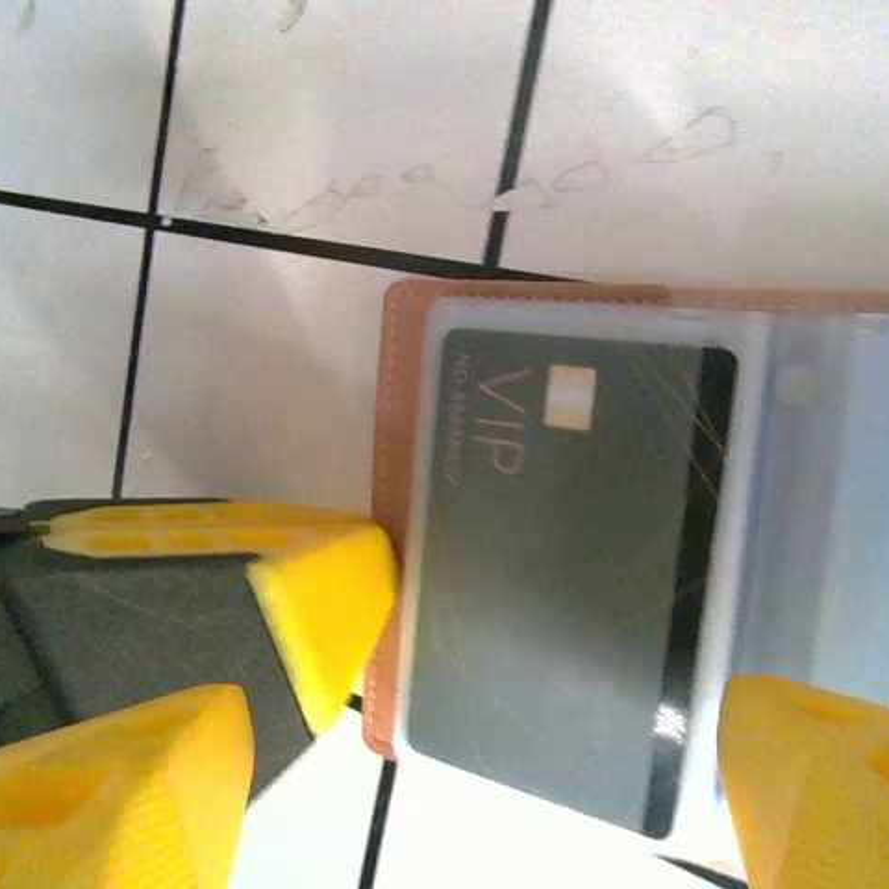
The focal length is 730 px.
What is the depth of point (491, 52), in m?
0.145
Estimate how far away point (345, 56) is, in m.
0.161
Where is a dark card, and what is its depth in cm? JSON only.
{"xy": [578, 449], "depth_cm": 12.6}
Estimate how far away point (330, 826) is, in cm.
17.5
